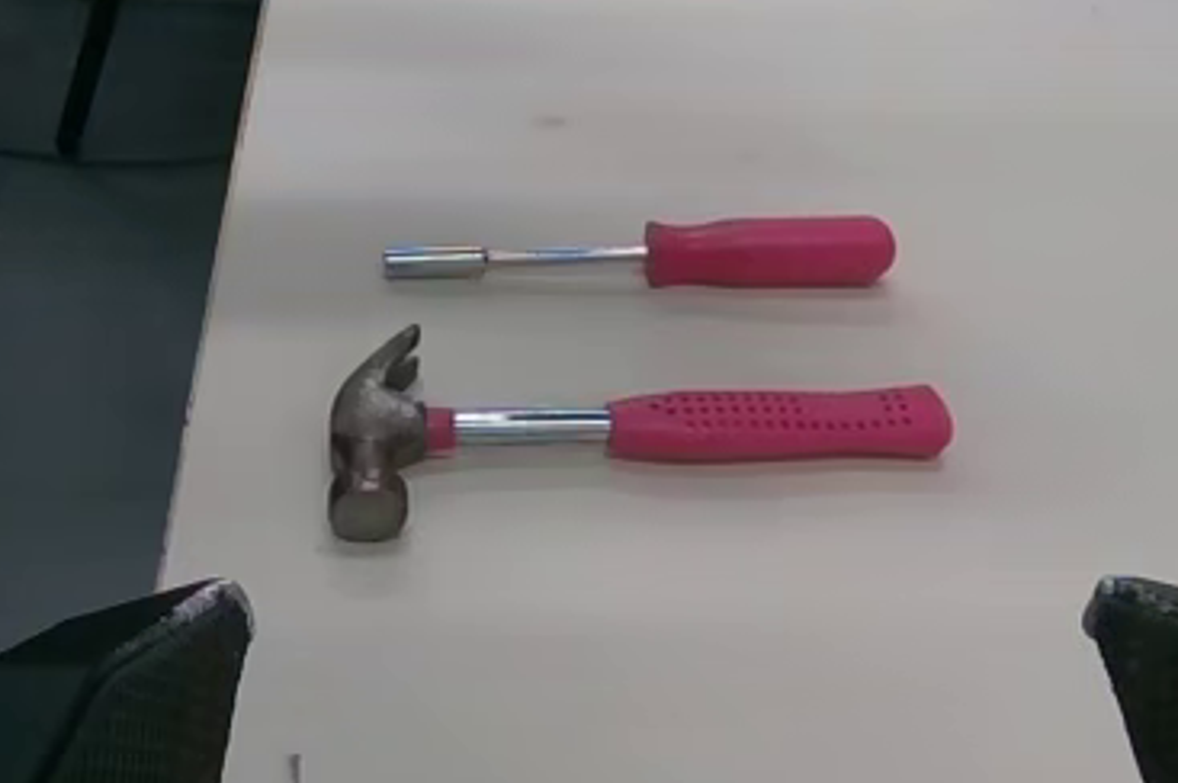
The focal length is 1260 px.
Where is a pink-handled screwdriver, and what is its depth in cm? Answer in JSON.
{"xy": [845, 248], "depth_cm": 41.9}
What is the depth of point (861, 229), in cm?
42.1
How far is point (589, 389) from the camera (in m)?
0.381
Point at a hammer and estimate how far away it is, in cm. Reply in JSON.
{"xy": [380, 431], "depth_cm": 34.4}
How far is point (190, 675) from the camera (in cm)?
8.9
